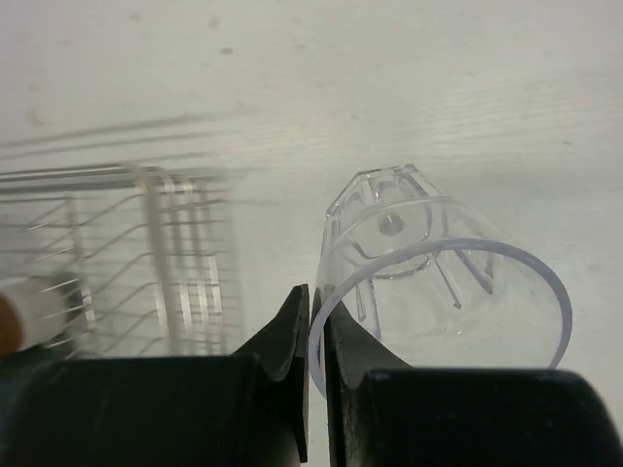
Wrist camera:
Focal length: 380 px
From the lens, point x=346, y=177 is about 0.32m away.
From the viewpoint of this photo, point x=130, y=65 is 0.37m away.
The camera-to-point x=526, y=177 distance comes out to 0.27m.
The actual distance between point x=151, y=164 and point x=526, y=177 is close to 0.34m.
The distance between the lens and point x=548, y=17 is 0.25m.
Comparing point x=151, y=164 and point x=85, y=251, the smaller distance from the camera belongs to point x=151, y=164.
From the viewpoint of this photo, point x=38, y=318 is 0.40m away.
